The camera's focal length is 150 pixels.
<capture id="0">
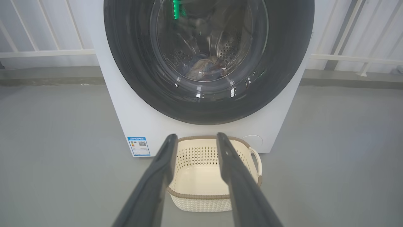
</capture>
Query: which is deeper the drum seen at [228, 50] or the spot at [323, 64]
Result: spot at [323, 64]
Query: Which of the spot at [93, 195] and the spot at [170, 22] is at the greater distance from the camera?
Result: spot at [93, 195]
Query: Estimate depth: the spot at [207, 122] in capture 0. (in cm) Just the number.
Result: 48.4
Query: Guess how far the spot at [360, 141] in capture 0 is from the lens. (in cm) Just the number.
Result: 74.4
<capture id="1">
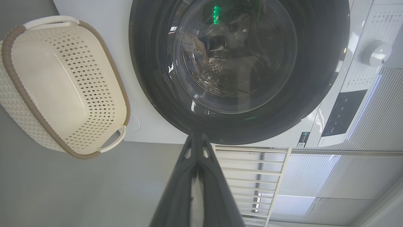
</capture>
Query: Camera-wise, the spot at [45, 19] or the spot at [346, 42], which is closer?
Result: spot at [45, 19]
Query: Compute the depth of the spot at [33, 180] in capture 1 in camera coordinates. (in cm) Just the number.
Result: 32.9
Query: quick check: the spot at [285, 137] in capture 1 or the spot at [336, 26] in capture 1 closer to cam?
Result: spot at [336, 26] in capture 1
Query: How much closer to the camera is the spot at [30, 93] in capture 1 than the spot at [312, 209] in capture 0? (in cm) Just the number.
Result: 14.0
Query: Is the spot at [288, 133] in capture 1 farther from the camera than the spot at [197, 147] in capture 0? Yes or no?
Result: No.
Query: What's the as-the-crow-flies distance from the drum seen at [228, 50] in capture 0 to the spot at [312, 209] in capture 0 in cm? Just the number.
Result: 56.9
